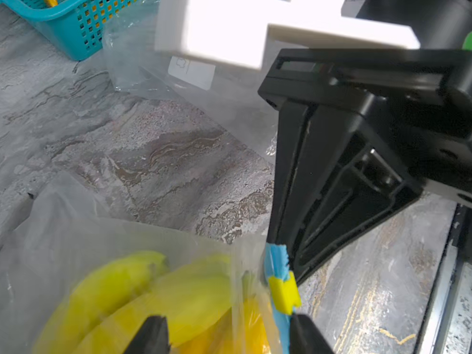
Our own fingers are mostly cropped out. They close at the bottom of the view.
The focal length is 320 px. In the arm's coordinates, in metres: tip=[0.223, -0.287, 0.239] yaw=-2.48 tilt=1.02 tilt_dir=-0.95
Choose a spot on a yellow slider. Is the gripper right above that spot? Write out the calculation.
Yellow slider: pixel (283, 291)
Where the gripper would land: (214, 352)
Gap right in the image ≈ 0.022 m
Gap up in the image ≈ 0.016 m
Image right, in the arm's axes = (cos(yaw), sin(yaw)) = (cos(-2.48), sin(-2.48)) = (-0.789, -0.614)
Image up, in the arm's axes = (-sin(yaw), cos(yaw)) = (0.614, -0.789)
Move = gap right · image right + gap up · image up = 0.022 · (-0.789, -0.614) + 0.016 · (0.614, -0.789) = (-0.008, -0.026) m
Goal = tip + move = (0.223, -0.287) + (-0.008, -0.026) = (0.215, -0.313) m
Distance to move = √((-0.008)² + (-0.026)²) = 0.027 m
Lined up (within 0.02 m)? 0.027 ≥ 0.02, so no
